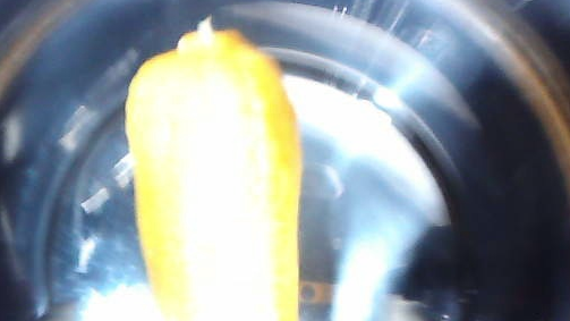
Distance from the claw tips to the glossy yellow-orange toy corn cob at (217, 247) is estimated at 3.7 cm.
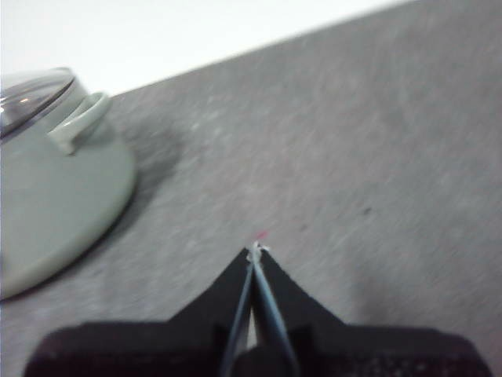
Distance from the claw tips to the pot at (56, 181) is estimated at 24.6 cm.
